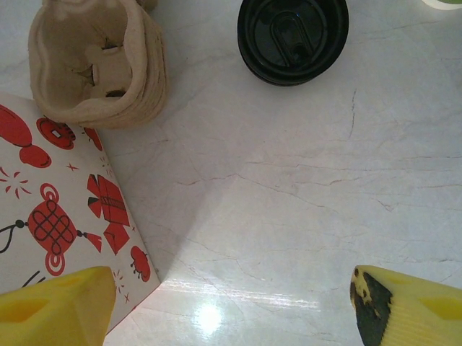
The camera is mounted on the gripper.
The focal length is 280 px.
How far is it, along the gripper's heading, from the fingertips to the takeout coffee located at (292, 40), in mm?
Projected onto the approach axis, the distance from the fingertips to the takeout coffee located at (292, 40) comes to 206 millimetres.

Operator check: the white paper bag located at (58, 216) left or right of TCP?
From the hand's current position, the white paper bag located at (58, 216) is to the left.

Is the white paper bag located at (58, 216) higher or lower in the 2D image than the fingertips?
The white paper bag located at (58, 216) is higher in the 2D image.

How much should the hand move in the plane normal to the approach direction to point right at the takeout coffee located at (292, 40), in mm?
The in-plane displacement from the gripper axis to the takeout coffee located at (292, 40) amounts to 54 millimetres to the right and 69 millimetres up.

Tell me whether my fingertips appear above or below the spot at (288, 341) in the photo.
The fingertips appear above the spot at (288, 341) in the photo.

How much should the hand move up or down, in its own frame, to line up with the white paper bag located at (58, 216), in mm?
The up/down move of the end effector in its own frame that lines it up with the white paper bag located at (58, 216) is 44 millimetres down.

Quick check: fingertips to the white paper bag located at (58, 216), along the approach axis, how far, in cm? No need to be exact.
Ignoring sideways offset, the white paper bag located at (58, 216) is ahead of the fingertips along the gripper's axis by 10 centimetres.

